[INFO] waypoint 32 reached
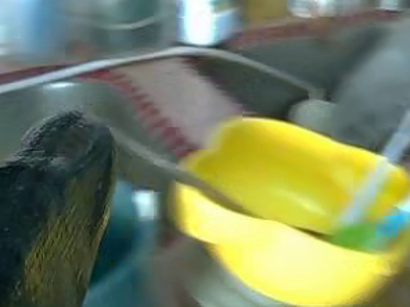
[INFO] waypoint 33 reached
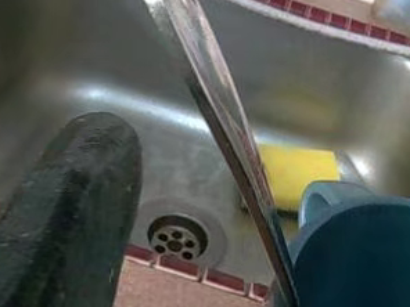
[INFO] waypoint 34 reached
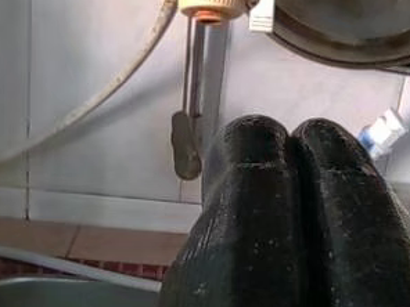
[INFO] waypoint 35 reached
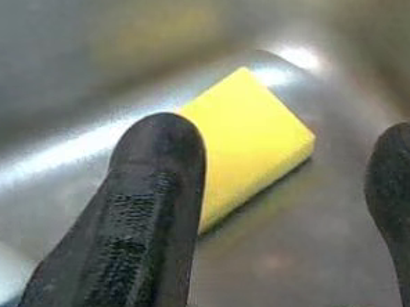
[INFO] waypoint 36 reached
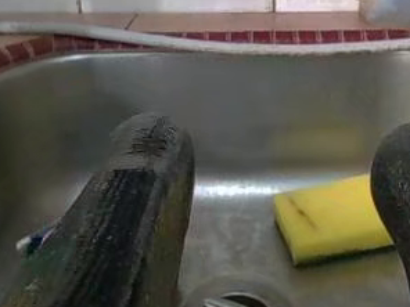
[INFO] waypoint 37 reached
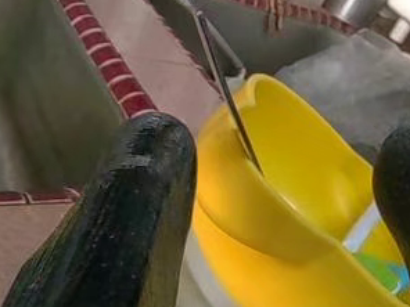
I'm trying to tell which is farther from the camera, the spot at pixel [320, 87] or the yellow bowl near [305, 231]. the spot at pixel [320, 87]
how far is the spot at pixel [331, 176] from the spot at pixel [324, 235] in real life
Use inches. 4.2 inches
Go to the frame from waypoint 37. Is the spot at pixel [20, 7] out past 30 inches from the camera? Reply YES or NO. NO
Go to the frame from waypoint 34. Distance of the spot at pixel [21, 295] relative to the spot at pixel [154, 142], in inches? 7.6 inches
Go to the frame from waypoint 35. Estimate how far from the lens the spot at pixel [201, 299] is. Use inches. 12.1 inches
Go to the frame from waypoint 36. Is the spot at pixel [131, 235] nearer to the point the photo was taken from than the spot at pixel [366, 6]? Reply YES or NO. YES
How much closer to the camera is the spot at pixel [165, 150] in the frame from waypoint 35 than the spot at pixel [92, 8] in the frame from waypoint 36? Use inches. 18.1 inches
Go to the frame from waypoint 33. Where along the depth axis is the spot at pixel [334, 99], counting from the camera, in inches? 20.8 inches
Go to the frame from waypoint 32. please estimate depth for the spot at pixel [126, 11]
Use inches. 22.9 inches
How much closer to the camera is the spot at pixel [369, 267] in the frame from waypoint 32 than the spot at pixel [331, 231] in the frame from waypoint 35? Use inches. 2.8 inches
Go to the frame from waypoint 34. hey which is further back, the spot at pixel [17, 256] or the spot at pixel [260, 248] the spot at pixel [17, 256]
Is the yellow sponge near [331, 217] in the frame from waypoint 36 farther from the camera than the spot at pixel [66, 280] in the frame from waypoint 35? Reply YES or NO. YES
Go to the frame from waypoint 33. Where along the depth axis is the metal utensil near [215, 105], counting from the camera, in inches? 2.7 inches
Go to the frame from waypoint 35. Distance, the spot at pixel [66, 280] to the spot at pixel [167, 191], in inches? 0.7 inches
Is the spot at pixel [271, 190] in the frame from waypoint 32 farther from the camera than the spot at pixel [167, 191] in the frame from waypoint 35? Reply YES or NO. YES
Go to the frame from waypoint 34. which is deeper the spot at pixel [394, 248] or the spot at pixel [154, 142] the spot at pixel [154, 142]
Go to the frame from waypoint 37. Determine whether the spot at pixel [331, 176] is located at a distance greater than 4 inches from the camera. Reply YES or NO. YES
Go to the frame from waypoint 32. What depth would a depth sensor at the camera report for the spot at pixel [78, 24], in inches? 23.7 inches
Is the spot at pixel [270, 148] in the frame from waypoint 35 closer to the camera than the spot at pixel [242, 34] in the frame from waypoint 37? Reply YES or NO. YES
